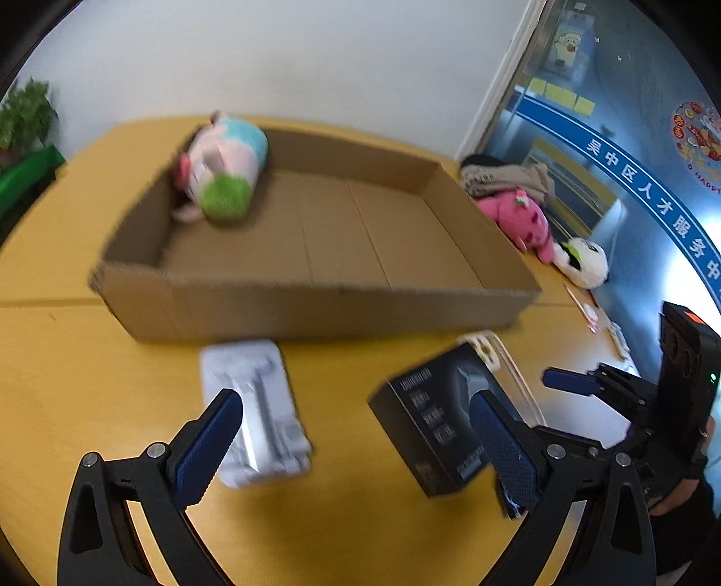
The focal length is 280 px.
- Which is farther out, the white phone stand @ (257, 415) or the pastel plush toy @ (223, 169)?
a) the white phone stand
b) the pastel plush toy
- b
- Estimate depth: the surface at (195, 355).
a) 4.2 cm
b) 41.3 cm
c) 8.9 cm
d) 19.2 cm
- d
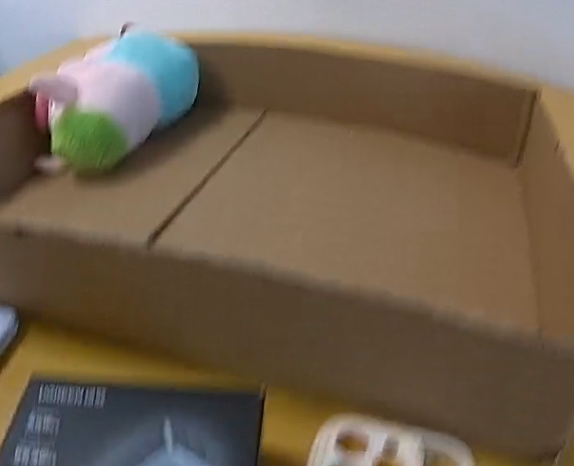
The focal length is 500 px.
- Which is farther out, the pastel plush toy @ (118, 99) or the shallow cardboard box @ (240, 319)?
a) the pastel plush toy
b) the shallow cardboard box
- a
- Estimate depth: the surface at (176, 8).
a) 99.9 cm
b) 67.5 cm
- a
